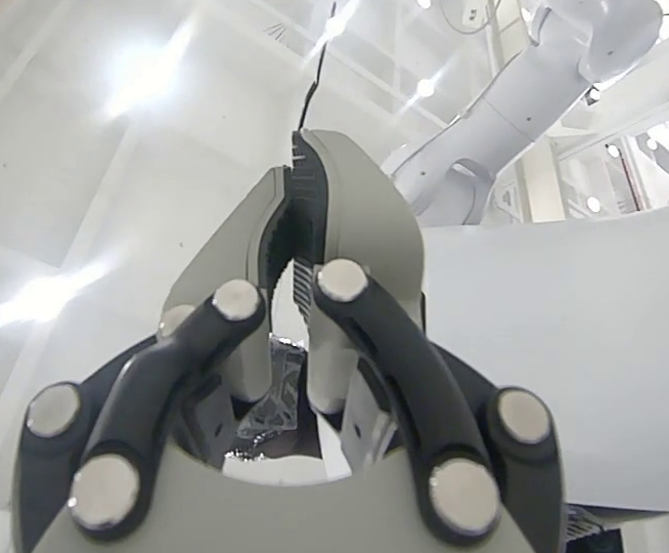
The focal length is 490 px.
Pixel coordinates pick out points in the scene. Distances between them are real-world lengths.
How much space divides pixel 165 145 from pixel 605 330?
3.686 metres

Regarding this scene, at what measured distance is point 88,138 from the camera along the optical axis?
129.13 inches

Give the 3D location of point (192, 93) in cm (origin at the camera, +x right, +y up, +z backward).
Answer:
(-108.7, 148.1, -377.0)

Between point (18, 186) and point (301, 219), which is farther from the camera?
point (18, 186)

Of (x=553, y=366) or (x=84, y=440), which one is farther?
(x=553, y=366)

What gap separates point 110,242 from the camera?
334.7 centimetres

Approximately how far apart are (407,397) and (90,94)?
3918 millimetres

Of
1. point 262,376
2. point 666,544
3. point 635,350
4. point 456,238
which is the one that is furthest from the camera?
point 666,544

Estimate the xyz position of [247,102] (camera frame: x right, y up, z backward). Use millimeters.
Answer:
(-668, 1486, -4034)

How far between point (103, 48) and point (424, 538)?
4.153 metres

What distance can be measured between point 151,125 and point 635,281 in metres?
3.731

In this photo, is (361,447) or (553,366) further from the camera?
(553,366)

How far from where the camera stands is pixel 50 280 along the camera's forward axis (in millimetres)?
3066

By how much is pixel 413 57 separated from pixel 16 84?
12.882ft

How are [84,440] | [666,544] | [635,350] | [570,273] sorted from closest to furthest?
1. [84,440]
2. [635,350]
3. [570,273]
4. [666,544]

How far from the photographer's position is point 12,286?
115.38 inches

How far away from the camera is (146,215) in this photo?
3504 millimetres

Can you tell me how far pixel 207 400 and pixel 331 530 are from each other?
1.13 inches

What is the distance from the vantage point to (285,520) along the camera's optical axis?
0.215ft

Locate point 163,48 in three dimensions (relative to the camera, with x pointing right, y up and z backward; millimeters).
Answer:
(-1342, 1851, -3668)

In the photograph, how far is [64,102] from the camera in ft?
10.494

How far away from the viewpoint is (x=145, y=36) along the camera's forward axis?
141.36 inches

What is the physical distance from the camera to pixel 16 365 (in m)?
2.908
